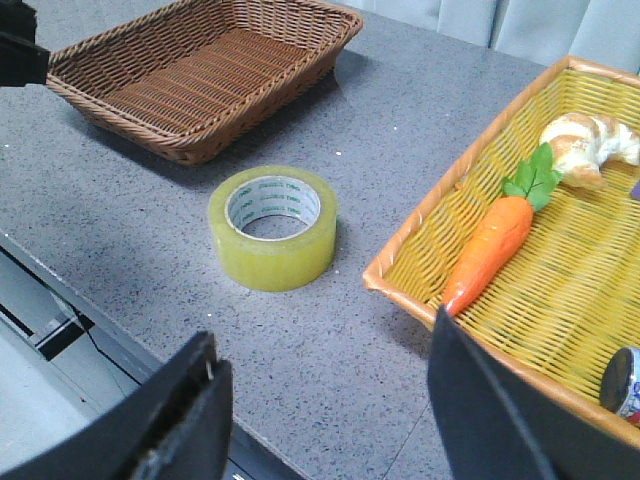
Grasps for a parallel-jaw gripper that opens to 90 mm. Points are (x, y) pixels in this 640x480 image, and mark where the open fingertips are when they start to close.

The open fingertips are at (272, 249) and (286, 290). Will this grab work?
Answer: Yes

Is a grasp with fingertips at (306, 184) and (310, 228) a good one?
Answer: No

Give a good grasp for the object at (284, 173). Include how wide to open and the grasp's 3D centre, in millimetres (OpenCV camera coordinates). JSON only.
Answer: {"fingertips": [[287, 225], [346, 200]], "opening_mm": 65, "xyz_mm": [1, -15, 457]}

